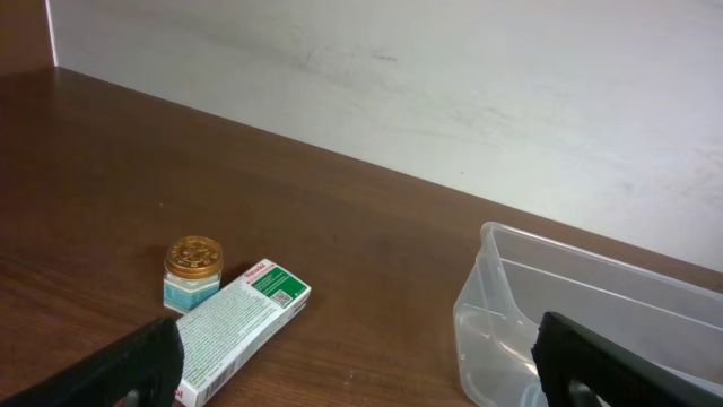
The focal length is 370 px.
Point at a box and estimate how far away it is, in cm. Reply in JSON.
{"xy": [232, 323], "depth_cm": 25.2}
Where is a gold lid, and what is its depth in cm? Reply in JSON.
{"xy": [194, 256], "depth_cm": 26.6}
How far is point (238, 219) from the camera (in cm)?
40.1
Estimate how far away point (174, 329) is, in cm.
9.2
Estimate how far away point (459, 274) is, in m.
0.430
